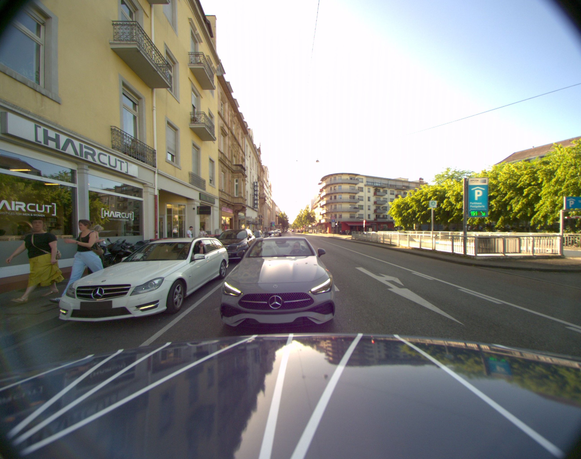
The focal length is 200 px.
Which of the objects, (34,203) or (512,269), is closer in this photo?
(512,269)

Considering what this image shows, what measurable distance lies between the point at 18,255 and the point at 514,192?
2860 centimetres

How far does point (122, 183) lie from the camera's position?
842cm

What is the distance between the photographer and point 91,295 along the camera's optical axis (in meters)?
3.25

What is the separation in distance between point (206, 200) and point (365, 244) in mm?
15604

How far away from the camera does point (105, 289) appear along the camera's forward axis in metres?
3.41

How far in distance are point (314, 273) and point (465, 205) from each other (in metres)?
10.8

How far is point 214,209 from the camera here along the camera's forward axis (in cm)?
1806

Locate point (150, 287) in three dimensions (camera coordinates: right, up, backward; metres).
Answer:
(-2.45, -0.96, -3.53)

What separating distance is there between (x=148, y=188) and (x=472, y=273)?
14.2 meters

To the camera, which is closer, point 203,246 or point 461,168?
point 203,246

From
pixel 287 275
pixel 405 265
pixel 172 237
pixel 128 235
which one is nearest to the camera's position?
pixel 287 275

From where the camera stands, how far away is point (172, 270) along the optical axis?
4.28m

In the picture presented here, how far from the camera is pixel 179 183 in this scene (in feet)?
40.0

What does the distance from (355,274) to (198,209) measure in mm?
11978

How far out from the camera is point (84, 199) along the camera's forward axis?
6.66 m

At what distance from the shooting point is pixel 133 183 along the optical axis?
8930 millimetres

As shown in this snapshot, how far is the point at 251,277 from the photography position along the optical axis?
3449mm

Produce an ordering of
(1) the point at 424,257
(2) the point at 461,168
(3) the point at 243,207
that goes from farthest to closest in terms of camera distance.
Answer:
(2) the point at 461,168 > (3) the point at 243,207 > (1) the point at 424,257

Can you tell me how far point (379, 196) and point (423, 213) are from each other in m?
40.9

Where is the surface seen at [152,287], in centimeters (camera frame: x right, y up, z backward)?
(-243, -97, -358)

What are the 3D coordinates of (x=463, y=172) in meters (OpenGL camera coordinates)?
(36.12, 12.45, -42.83)
